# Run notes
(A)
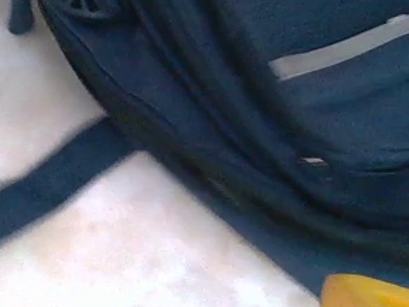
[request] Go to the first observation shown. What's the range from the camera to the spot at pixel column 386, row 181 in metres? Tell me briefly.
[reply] 0.233 m or so.
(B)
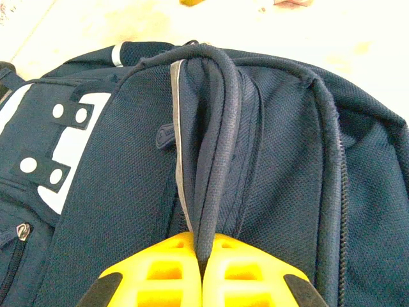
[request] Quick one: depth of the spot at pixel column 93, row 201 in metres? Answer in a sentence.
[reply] It's 0.169 m away.
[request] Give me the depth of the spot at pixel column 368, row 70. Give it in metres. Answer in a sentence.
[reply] I'd say 0.286 m.
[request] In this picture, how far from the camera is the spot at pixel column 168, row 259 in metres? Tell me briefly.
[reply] About 0.071 m from the camera.
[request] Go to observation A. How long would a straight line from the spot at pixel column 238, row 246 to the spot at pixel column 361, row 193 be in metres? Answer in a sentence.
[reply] I get 0.071 m.
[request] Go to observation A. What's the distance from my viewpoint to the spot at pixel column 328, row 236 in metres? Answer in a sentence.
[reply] It's 0.219 m away.
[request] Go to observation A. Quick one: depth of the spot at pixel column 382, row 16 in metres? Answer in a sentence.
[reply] I'd estimate 0.248 m.
